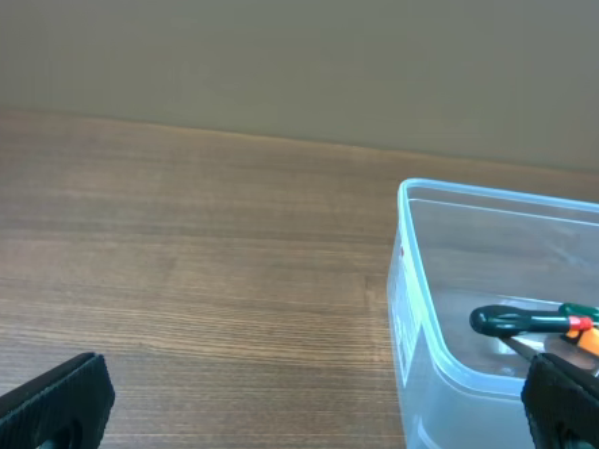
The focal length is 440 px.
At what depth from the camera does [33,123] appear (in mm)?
555

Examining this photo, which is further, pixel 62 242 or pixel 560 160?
pixel 560 160

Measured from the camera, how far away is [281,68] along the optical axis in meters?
0.553

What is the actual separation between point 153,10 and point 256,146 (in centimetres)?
19.7

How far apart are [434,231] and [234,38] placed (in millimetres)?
353

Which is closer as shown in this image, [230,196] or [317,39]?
[230,196]

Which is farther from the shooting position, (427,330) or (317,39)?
(317,39)

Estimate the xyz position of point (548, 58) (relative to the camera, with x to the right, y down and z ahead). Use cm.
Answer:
(32.0, -21.3, 54.2)

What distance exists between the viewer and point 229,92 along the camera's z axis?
0.572 m

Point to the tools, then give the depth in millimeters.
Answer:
[564, 329], 317 millimeters

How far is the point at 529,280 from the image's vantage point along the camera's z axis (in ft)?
1.198

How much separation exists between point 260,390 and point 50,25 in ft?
1.630

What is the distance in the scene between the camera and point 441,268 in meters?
0.361

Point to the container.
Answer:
(409, 299)

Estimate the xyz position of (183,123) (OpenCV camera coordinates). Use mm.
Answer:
(-156, -136, 597)

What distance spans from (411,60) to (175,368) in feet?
1.493

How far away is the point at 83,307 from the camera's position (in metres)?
0.322

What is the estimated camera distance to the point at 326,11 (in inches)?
20.26

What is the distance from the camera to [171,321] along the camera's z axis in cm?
31.9
